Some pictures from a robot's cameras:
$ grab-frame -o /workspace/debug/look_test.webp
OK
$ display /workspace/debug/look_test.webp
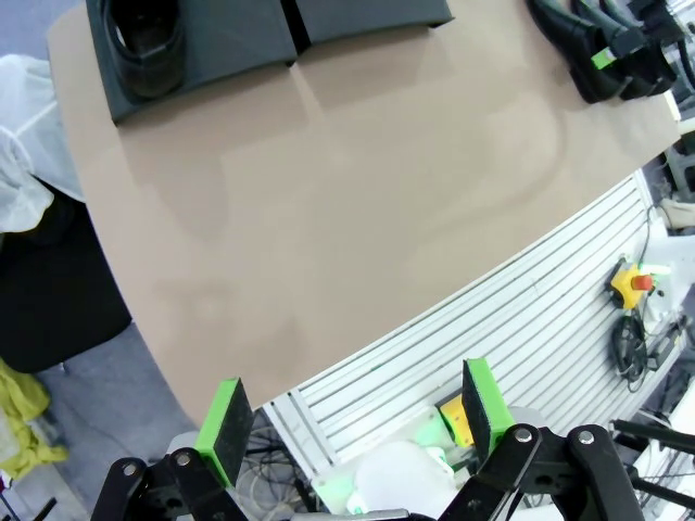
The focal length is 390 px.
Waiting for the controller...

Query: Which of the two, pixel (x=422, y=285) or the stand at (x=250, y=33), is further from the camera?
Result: Pixel (x=422, y=285) is the farther one.
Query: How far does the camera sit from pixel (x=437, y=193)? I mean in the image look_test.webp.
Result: The depth is 496 mm.
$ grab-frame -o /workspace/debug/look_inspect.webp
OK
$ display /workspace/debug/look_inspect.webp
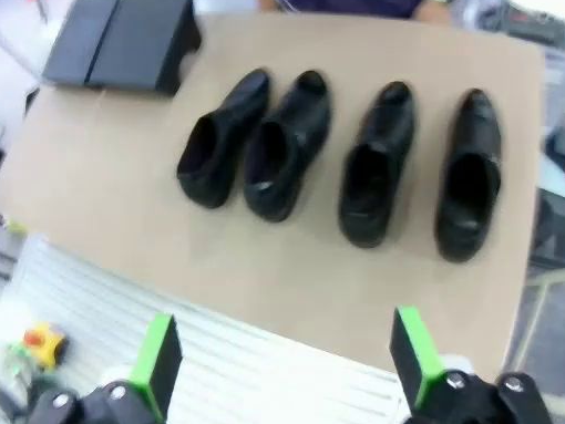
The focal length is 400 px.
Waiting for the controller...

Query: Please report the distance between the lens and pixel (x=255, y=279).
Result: The camera is 597 mm from pixel (x=255, y=279).
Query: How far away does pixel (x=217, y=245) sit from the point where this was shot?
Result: 636 mm.
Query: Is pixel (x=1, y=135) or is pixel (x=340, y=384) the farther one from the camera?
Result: Looks like pixel (x=1, y=135).
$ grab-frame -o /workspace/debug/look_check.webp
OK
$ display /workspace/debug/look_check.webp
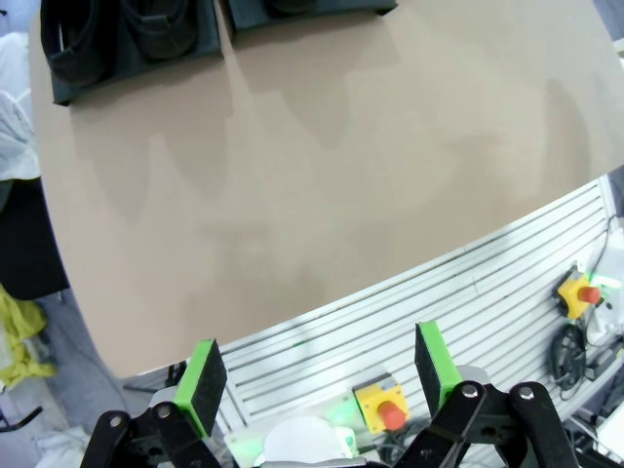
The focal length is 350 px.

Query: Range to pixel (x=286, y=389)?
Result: Pixel (x=286, y=389) sits about 568 mm away.
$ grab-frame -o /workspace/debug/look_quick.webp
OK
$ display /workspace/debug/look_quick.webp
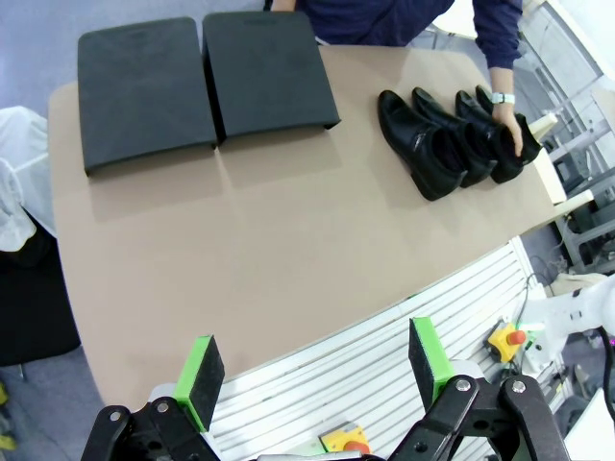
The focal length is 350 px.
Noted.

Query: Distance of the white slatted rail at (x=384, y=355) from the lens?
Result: 708 mm, roughly.
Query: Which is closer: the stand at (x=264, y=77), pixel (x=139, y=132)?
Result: pixel (x=139, y=132)
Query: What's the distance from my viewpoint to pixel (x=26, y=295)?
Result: The camera is 775 mm from pixel (x=26, y=295).
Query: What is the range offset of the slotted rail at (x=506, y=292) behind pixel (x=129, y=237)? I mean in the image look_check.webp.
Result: 241 mm more distance.
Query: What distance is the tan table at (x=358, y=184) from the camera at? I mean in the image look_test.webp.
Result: Around 468 mm.
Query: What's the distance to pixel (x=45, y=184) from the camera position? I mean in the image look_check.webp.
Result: Around 370 mm.
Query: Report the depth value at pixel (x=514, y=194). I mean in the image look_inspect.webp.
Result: I'd say 522 mm.
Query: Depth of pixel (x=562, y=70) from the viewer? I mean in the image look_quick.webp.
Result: Roughly 2337 mm.
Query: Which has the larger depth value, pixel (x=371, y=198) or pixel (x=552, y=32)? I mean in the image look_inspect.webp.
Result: Pixel (x=552, y=32), by depth.
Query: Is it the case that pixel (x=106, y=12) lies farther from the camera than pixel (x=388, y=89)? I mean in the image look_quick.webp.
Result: Yep
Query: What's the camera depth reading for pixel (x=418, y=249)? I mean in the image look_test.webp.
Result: 486 mm.
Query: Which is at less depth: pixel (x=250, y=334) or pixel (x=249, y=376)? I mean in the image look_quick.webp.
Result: The closer one is pixel (x=250, y=334).
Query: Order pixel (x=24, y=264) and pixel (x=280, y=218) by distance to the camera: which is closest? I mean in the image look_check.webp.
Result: Closer: pixel (x=280, y=218)
